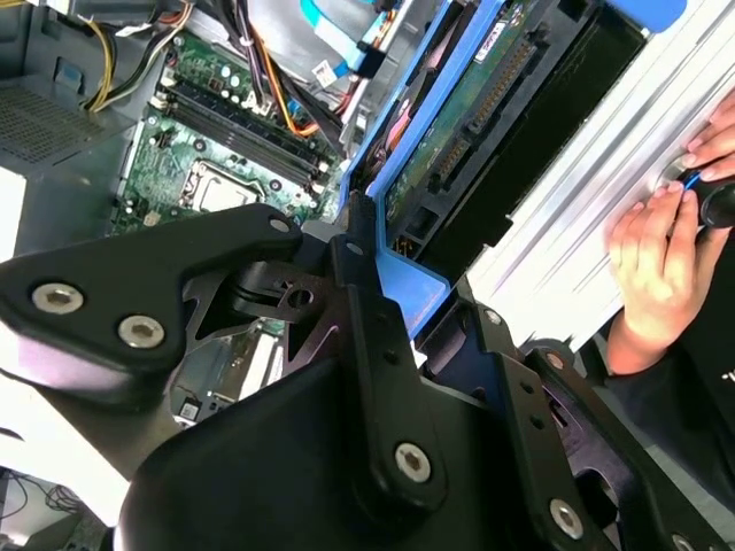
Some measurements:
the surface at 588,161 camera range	42.5 cm.
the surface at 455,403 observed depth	8.9 cm.
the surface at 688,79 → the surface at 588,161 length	10.0 cm.
